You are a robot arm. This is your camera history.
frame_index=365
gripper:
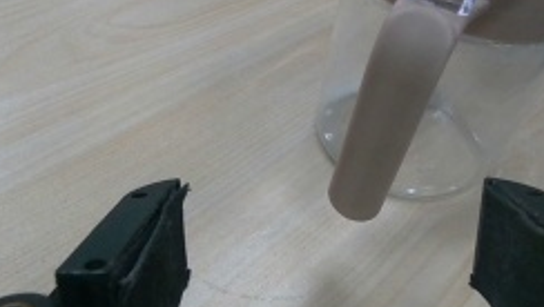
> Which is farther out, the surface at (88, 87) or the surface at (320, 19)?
surface at (320, 19)
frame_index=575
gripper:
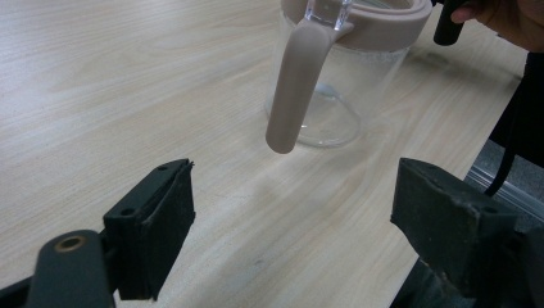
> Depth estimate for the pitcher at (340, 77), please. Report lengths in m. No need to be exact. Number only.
0.15
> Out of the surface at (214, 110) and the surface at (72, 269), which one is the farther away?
surface at (214, 110)
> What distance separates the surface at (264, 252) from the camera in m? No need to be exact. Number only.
0.14
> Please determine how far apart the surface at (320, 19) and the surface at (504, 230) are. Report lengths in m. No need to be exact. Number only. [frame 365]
0.21
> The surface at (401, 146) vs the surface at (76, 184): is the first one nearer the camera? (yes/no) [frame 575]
No
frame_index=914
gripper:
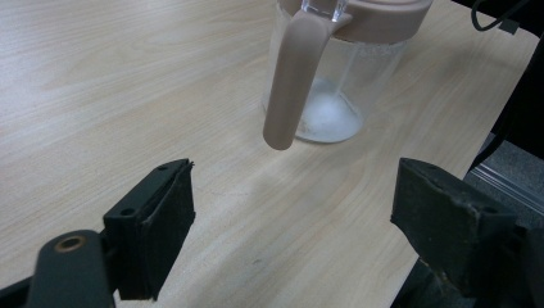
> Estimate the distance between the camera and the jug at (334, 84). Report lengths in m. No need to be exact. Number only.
0.15
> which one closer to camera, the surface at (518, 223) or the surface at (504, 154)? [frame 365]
surface at (518, 223)
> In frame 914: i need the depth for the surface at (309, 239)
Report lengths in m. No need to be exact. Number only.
0.15
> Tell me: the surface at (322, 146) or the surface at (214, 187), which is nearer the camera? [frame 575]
surface at (214, 187)
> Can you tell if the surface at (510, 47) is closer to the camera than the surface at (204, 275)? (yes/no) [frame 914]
No
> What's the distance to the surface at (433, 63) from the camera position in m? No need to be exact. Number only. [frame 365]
0.12
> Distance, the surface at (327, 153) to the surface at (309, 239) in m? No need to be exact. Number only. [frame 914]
0.06
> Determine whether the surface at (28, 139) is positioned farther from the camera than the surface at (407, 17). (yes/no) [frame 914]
Yes
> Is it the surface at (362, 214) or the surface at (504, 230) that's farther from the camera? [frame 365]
surface at (362, 214)
